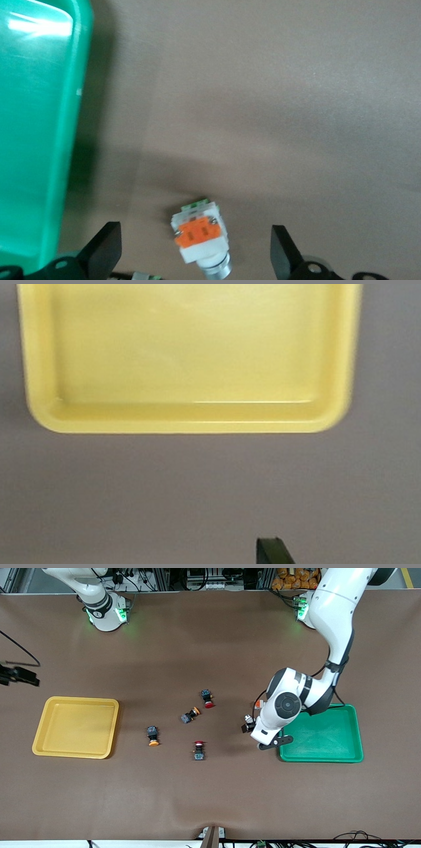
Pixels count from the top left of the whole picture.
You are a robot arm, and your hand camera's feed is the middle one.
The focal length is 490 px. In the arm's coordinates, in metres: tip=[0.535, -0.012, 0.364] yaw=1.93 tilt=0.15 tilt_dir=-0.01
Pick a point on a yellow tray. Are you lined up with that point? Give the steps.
Yellow tray: at (188, 299)
Where the gripper would land: (152, 340)
Offset right in the image ≈ 0.037 m
Offset up in the image ≈ 0.043 m
Image right, in the arm's axes = (cos(yaw), sin(yaw)) = (cos(1.93), sin(1.93)) = (-0.352, 0.936)
Image up, in the arm's axes = (-sin(yaw), cos(yaw)) = (-0.936, -0.352)
Move = offset right × image right + offset up × image up = 0.037 × (-0.352, 0.936) + 0.043 × (-0.936, -0.352) = (-0.053, 0.019) m
Target = tip + move = (0.535, -0.012) + (-0.053, 0.019) = (0.482, 0.007) m
Distance to move = √((-0.053)² + 0.019²) = 0.056 m
Lined up (within 0.02 m)? 0.056 ≥ 0.02, so no
